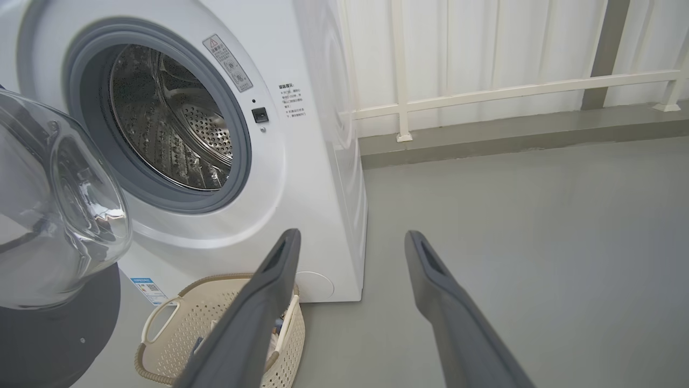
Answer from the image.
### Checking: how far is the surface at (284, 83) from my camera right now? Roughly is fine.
35 cm.

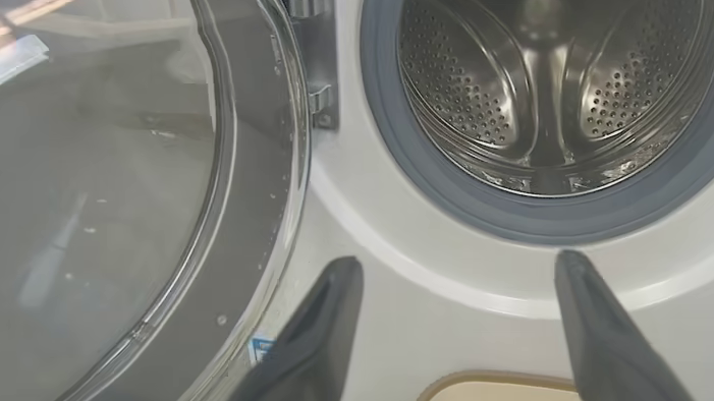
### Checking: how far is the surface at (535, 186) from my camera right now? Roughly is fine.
44 cm.

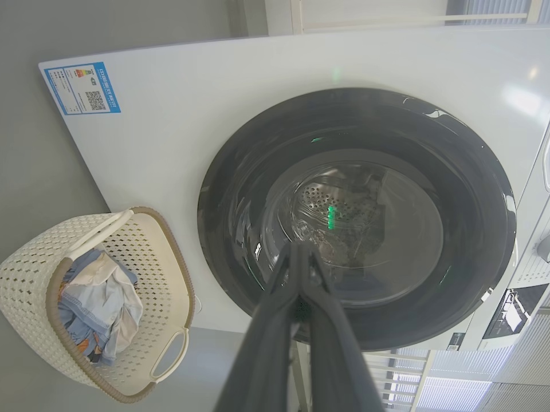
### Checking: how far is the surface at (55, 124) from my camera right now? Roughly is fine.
46 cm.

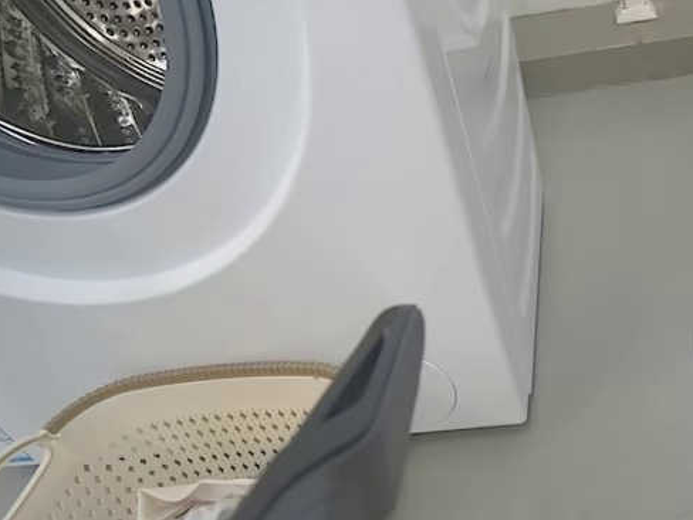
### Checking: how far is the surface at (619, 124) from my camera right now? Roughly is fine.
100 cm.

